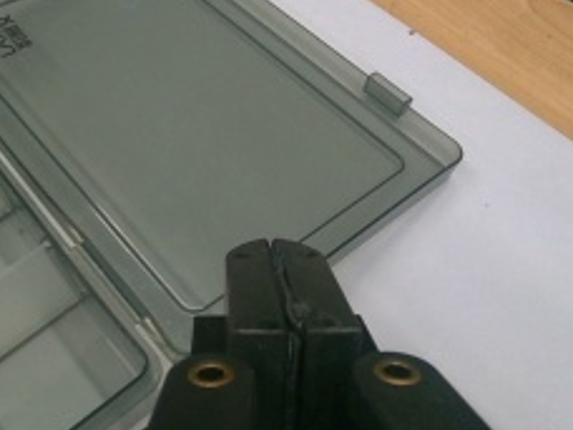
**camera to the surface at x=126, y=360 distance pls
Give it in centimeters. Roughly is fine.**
17 centimeters.

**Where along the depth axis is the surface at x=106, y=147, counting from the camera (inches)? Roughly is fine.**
9 inches.

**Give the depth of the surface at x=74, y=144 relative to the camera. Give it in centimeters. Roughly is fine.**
22 centimeters.

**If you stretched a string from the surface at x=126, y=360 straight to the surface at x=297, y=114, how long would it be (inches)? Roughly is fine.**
5 inches.

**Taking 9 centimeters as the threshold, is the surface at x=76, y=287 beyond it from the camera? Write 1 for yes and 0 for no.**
1

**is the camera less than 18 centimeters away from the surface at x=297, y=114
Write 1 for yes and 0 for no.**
0

